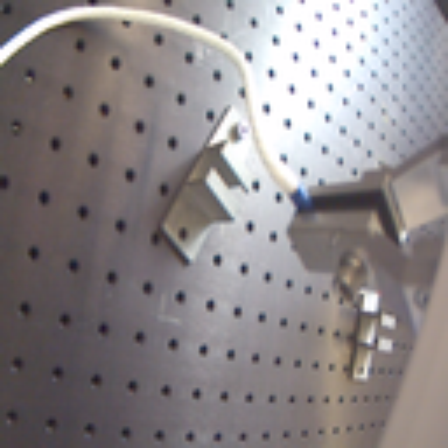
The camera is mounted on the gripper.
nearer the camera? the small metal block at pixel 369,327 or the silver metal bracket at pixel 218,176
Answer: The silver metal bracket.
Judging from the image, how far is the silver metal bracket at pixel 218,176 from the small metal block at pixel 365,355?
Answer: 23.6 cm.
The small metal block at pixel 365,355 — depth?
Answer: 36.0 cm.
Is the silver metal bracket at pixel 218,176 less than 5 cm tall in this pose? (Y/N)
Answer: Y.
